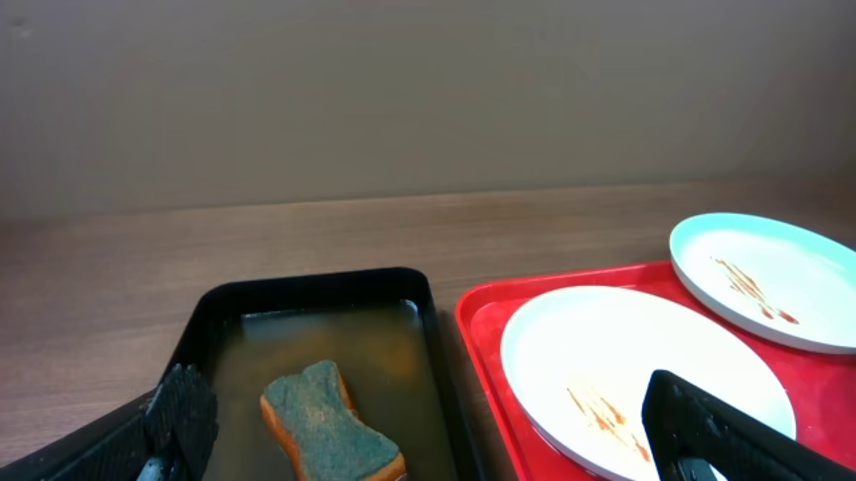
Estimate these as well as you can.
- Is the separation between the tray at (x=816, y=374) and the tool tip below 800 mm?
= yes
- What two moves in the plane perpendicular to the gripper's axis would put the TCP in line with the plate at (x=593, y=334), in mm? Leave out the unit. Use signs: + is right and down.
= +135, +151
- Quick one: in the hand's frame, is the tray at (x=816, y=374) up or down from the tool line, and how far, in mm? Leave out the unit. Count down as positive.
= +158
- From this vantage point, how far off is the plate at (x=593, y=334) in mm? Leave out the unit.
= 353
